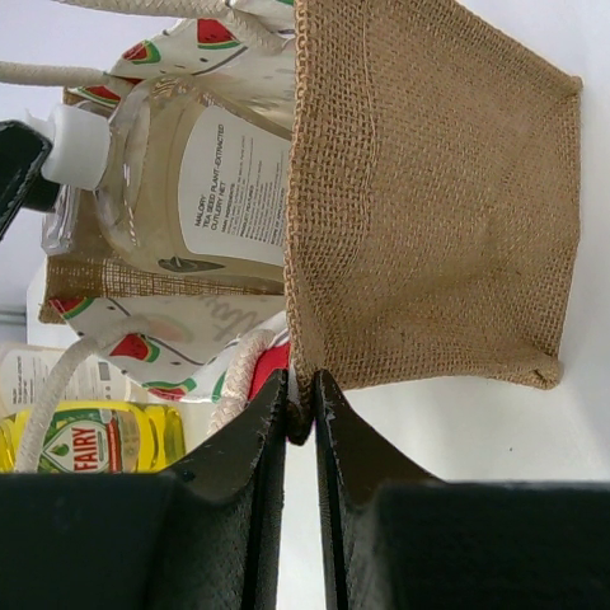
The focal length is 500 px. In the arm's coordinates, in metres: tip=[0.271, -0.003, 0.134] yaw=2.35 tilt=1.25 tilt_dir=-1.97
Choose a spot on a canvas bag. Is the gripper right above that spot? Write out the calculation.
Canvas bag: pixel (441, 203)
Going straight down, the gripper lands at: (505, 388)
Error right in the picture ≈ 0.030 m (measured parallel to the ground, though from here the point appears left of the landing spot)
Error up in the picture ≈ 0.055 m
Picture right, in the arm's axes = (cos(yaw), sin(yaw)) = (cos(2.35), sin(2.35)) = (-0.703, 0.711)
Picture up, in the arm's axes = (-sin(yaw), cos(yaw)) = (-0.711, -0.703)
Move = error right × picture right + error up × picture up = 0.030 × (-0.703, 0.711) + 0.055 × (-0.711, -0.703) = (-0.060, -0.017) m
Target = tip + move = (0.271, -0.003) + (-0.060, -0.017) = (0.211, -0.020) m
Distance to move = √((-0.060)² + (-0.017)²) = 0.062 m
Lined up (within 0.02 m)? 0.062 ≥ 0.02, so no
